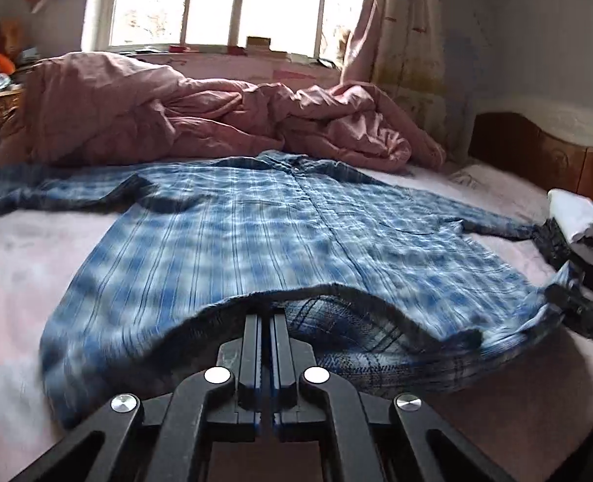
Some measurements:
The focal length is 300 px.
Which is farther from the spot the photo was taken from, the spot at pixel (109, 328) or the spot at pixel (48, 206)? The spot at pixel (48, 206) sits farther back.
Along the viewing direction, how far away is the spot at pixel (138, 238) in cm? Roughly 31.8cm.
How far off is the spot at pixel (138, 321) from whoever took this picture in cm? Estimated at 20.2cm.
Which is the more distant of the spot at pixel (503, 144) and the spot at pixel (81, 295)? The spot at pixel (503, 144), it's more distant.
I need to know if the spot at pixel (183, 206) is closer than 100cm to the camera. Yes.
